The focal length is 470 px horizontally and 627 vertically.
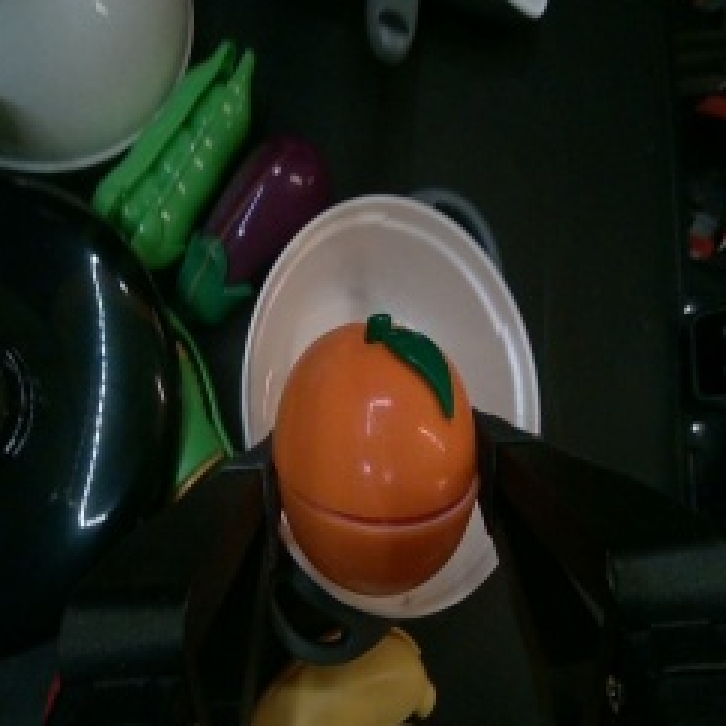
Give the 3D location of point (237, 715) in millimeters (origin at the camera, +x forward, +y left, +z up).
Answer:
(97, 26, -56)

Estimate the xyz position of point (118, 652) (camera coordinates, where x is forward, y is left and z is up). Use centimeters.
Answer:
(6.9, 3.6, -3.2)

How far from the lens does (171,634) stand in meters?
0.069

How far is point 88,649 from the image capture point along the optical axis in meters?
0.069

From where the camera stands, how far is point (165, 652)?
0.069 meters

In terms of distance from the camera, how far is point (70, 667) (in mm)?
69

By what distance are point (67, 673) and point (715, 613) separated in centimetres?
9.8

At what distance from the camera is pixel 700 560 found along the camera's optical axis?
0.236 feet

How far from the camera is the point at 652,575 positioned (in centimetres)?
7.1

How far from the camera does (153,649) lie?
0.069 metres

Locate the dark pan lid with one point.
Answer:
(67,431)

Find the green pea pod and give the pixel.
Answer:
[180, 153]

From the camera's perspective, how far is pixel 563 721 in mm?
97
